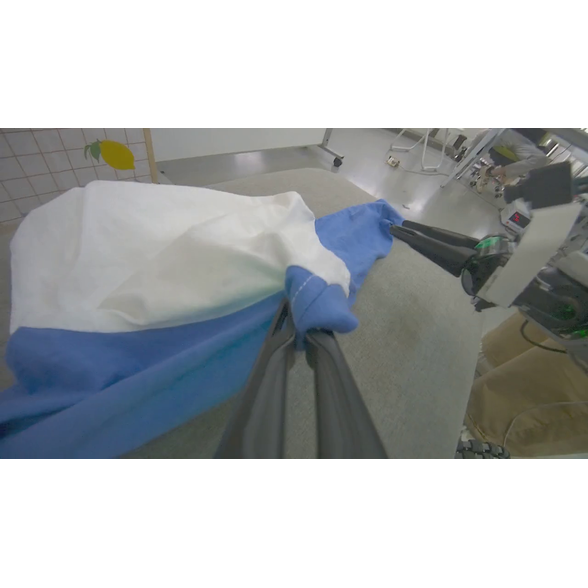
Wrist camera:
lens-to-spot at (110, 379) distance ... 14.7 cm.
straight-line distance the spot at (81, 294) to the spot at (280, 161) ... 138.4 cm.
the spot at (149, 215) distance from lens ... 21.4 cm.
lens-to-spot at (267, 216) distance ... 26.6 cm.
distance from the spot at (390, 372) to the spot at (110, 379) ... 24.3 cm.
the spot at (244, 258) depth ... 19.0 cm.
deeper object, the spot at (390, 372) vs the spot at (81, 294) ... The spot at (390, 372).
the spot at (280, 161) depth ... 132.7 cm.
